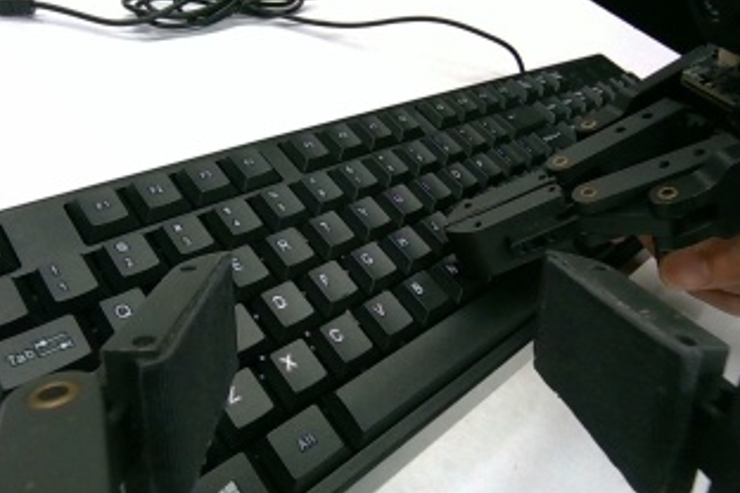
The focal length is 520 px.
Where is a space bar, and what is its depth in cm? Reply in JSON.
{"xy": [373, 401], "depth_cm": 14.9}
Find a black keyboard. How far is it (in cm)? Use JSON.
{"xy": [375, 330], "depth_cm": 16.6}
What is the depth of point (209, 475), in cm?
12.4
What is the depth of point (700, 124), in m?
0.174
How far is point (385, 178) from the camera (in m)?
0.214
